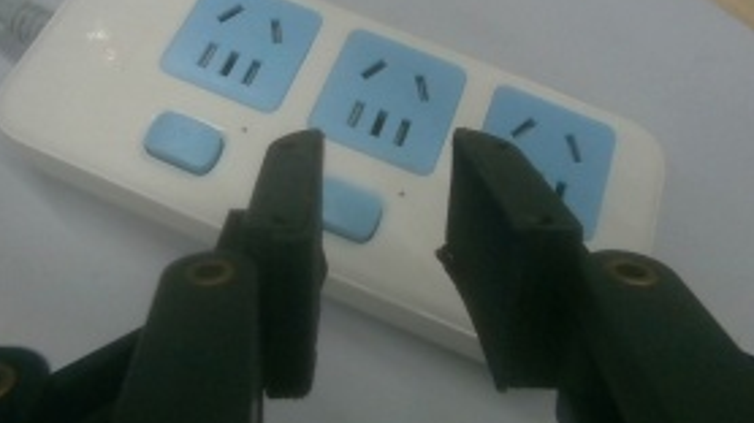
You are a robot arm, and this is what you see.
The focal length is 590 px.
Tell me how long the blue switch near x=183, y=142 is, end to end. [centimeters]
1.9 cm
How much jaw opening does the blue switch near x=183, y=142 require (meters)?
0.011 m
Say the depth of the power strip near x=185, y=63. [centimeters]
15.5 cm
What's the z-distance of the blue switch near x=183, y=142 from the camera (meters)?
0.145 m
